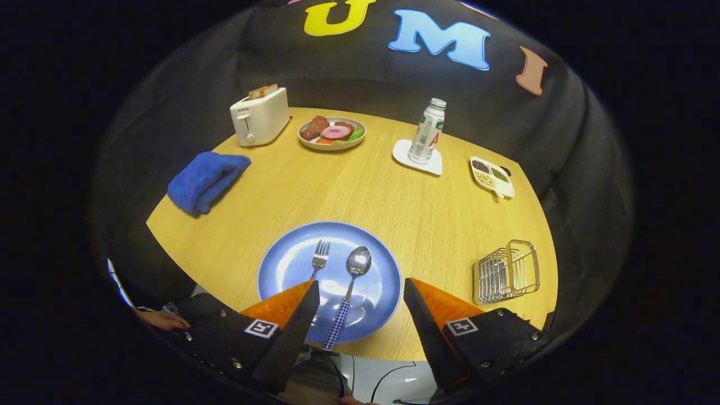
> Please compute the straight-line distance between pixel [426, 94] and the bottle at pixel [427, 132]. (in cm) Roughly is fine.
31 cm.
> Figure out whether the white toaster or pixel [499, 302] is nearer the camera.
Pixel [499, 302].
